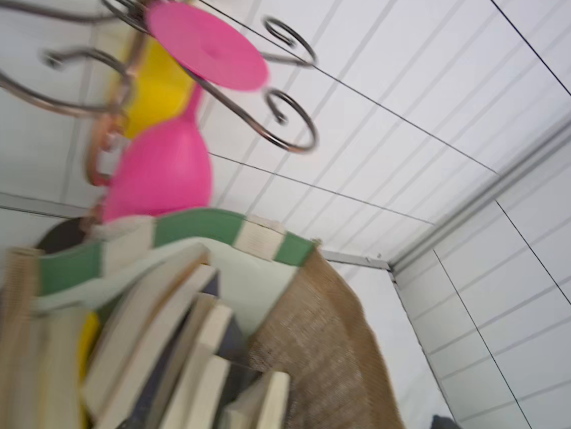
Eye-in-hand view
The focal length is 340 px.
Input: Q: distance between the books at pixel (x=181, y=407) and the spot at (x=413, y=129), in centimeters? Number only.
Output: 49.4
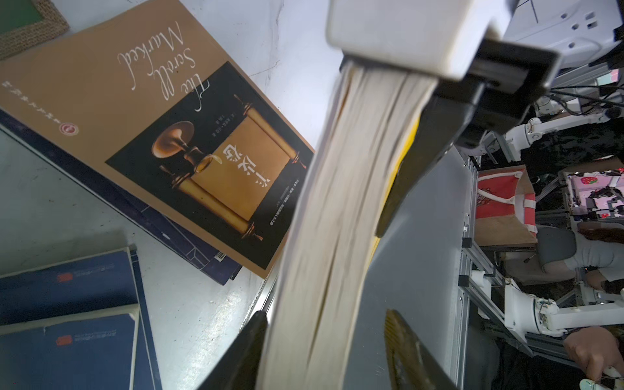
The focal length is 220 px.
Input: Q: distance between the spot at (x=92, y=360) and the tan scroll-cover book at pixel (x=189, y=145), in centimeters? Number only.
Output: 16.1
